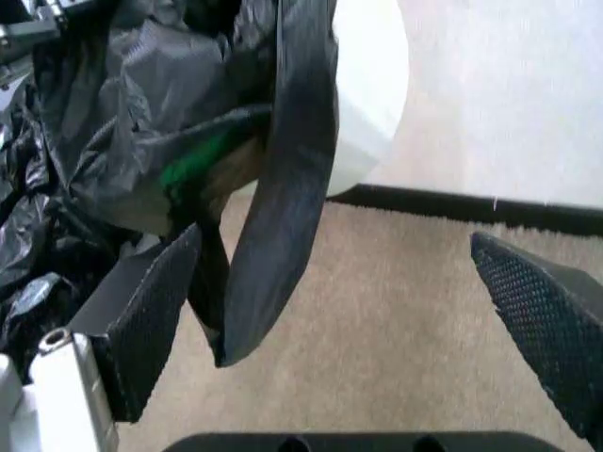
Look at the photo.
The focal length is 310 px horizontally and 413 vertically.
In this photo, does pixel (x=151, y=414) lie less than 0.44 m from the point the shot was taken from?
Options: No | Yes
No
